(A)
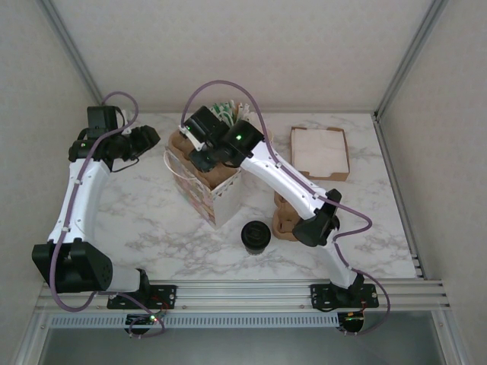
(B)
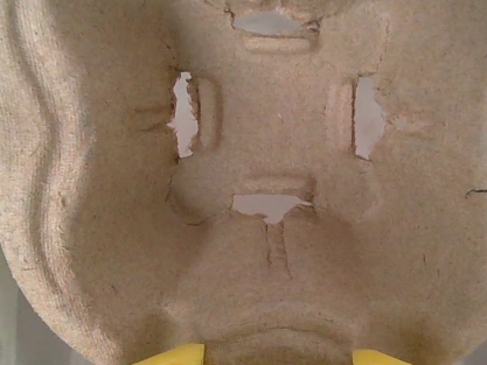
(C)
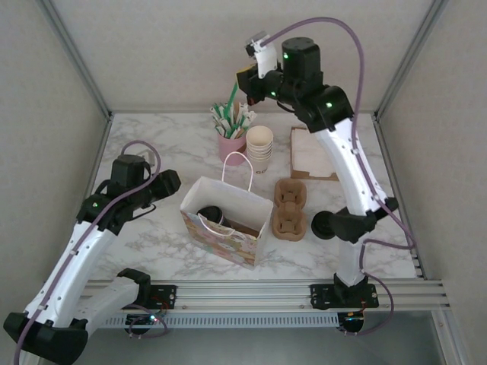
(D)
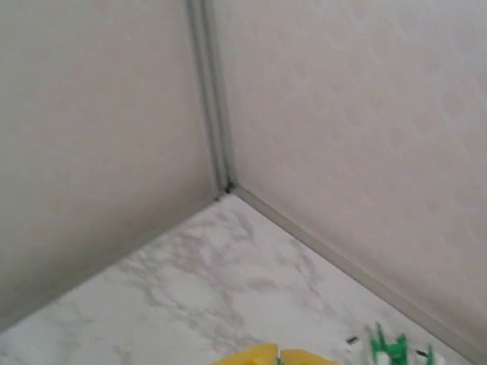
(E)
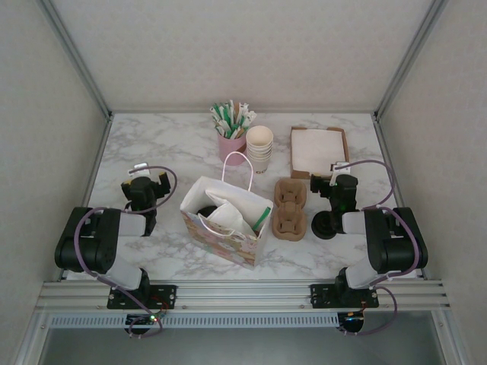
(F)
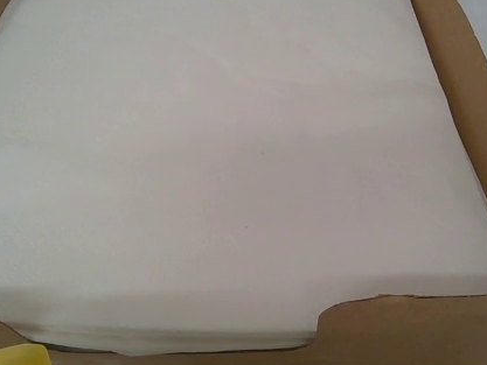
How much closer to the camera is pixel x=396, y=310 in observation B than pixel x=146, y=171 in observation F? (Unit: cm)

6.4

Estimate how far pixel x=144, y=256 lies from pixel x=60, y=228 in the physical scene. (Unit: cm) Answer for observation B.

2.2

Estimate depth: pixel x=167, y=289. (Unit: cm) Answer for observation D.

73.0

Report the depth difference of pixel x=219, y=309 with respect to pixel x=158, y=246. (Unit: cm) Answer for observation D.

-11.7

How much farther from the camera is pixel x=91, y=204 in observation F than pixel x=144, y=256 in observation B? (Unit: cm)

5.0

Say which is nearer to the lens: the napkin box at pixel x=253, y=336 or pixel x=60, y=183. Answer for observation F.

napkin box at pixel x=253, y=336

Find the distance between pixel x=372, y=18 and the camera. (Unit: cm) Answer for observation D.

48.3

